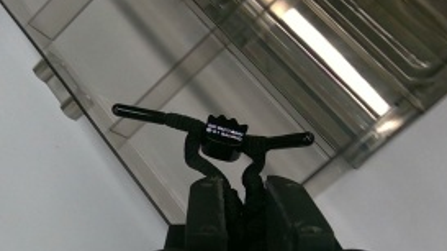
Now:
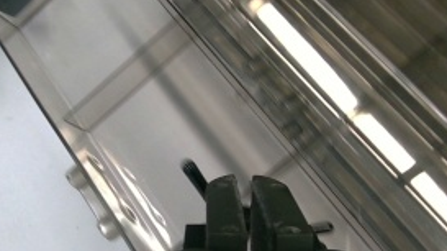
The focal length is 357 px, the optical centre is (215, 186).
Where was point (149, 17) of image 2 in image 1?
out of view
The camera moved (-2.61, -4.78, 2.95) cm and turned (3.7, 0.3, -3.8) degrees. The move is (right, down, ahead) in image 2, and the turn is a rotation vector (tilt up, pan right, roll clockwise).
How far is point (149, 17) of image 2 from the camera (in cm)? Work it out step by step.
In image 1: out of view, so can't triangulate
Depth ≈ 24.4 cm
